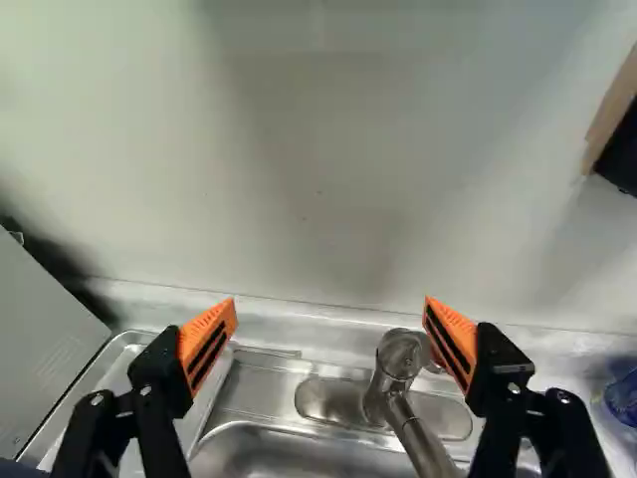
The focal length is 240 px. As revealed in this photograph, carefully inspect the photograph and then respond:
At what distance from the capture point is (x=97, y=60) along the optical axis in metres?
0.203

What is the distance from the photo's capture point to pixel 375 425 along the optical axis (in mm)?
334

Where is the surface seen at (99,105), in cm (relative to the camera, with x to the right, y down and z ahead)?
(-22.6, -14.2, 22.9)

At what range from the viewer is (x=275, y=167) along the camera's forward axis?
0.813 ft

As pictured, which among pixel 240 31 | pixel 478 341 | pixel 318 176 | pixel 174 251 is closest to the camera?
pixel 478 341

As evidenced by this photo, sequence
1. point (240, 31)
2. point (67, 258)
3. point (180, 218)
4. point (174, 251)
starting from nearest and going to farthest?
1. point (240, 31)
2. point (180, 218)
3. point (174, 251)
4. point (67, 258)

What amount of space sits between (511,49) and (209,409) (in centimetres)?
51.9

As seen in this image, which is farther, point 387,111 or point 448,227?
point 448,227

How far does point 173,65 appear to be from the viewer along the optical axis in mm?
199

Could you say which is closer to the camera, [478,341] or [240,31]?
[478,341]

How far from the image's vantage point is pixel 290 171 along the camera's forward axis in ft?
0.815

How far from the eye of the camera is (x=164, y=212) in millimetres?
310

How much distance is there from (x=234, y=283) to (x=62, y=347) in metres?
0.265

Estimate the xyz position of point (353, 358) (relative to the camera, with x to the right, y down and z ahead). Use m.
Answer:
(0.046, 0.192, 0.417)

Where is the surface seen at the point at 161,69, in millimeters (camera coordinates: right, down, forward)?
(-143, -155, 202)

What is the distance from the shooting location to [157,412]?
95 millimetres

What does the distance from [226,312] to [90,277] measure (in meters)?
0.459

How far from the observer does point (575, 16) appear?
0.478 feet

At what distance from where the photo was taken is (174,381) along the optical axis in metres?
0.113

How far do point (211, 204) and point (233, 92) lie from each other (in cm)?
13.2

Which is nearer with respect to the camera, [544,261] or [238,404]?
[544,261]

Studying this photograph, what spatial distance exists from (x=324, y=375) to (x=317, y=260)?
0.207 m

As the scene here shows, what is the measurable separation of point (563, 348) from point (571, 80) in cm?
36.1
